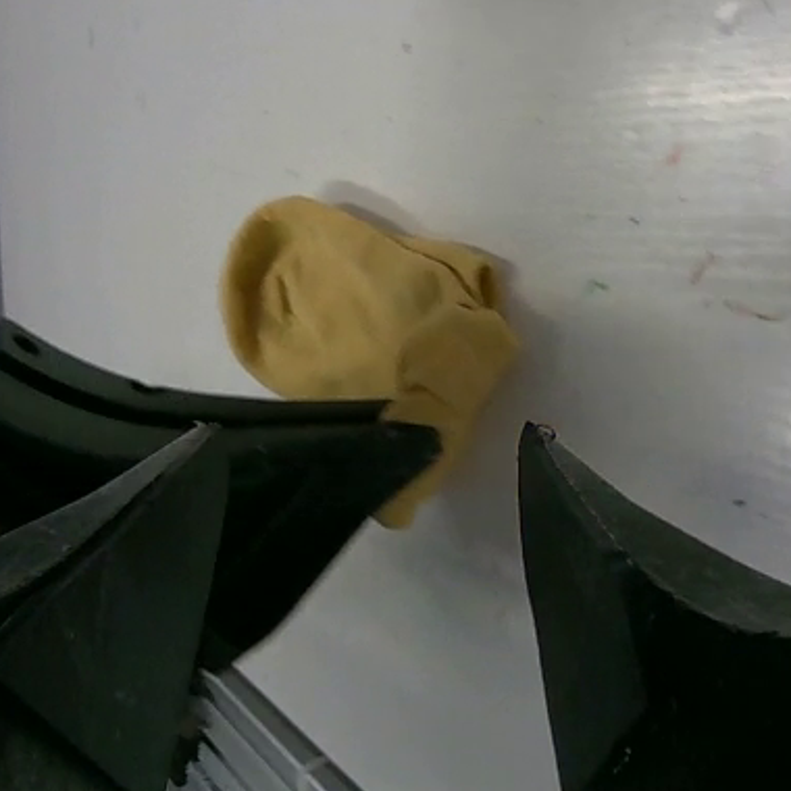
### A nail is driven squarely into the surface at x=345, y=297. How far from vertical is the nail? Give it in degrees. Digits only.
5

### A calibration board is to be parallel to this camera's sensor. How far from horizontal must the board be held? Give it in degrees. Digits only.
52

